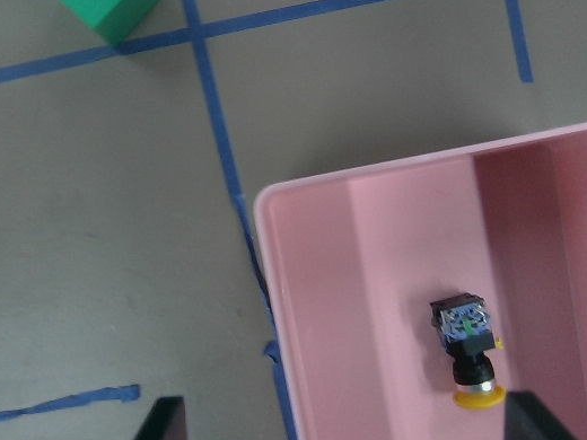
From the lens, point 116,256 is about 0.38m away.
Of point 180,407 and point 20,105, the camera is farther from point 20,105.
The camera is separated from point 435,88 by 0.38m.
The direct distance between point 435,88 and point 20,105 works out to 0.29m.
